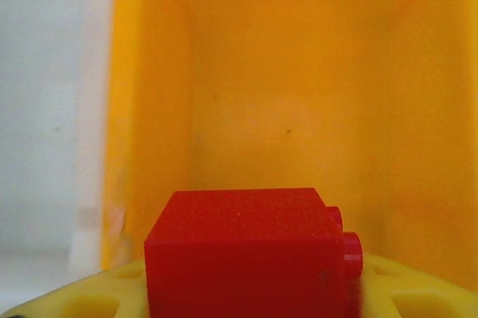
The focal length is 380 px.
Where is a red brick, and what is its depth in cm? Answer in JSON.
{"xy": [243, 270], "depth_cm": 6.6}
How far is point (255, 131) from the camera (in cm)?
18.8
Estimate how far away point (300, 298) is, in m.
0.067
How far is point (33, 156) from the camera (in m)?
0.195
